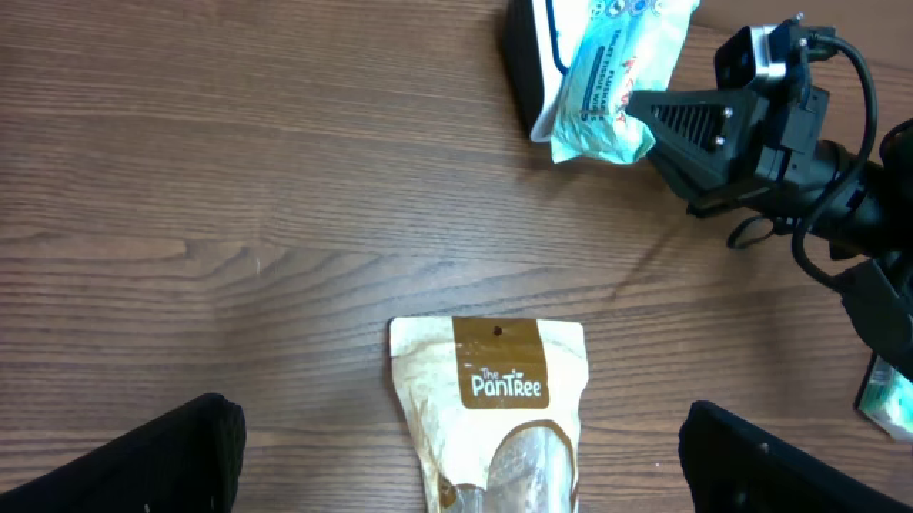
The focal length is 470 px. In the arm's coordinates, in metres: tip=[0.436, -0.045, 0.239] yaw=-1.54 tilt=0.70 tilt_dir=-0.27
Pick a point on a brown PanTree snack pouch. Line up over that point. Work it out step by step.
Brown PanTree snack pouch: pixel (490, 372)
Spot straight below the gripper: (372, 373)
Offset right in the picture ≈ 0.076 m
Offset up in the picture ≈ 0.002 m
Picture right, in the arm's axes = (cos(yaw), sin(yaw)) = (cos(-1.54), sin(-1.54)) = (0.031, -1.000)
Picture up, in the arm's axes = (-sin(yaw), cos(yaw)) = (1.000, 0.031)
Move = offset right × picture right + offset up × picture up = 0.076 × (0.031, -1.000) + 0.002 × (1.000, 0.031) = (0.004, -0.076) m
Target = tip + move = (0.436, -0.045) + (0.004, -0.076) = (0.440, -0.121) m
Distance to move = √(0.004² + (-0.076)²) = 0.076 m
Lined up already (within 0.02 m)? 0.076 ≥ 0.02, so no
